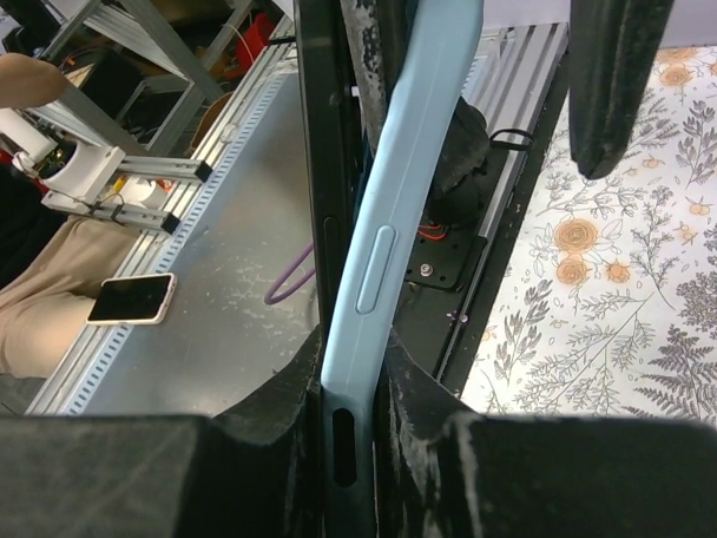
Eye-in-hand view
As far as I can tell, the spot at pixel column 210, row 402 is 54.6 centimeters from the camera.
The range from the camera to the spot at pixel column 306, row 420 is 7.4 centimeters.
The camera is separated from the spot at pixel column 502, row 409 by 40.8 centimeters.
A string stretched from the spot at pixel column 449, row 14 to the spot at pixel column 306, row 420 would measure 7.1 centimeters.
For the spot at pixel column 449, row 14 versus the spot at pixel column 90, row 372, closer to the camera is the spot at pixel column 449, row 14.
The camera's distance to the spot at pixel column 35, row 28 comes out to 171.9 centimeters.
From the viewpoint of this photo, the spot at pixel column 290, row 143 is 73.8 centimeters away.
